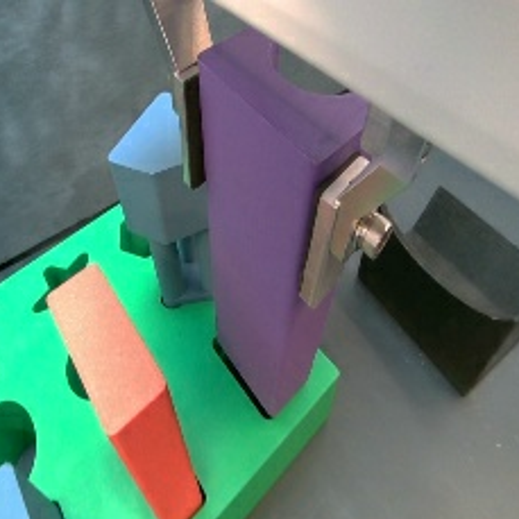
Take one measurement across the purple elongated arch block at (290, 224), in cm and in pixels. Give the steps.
Real span ≈ 14.5 cm
Edge pixels: (282, 78), (299, 386)
Apparent span = √((299 - 282)² + (386 - 78)²) = 308 px
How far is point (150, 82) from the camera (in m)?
0.417
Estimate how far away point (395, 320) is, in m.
0.318
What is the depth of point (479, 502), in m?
0.241
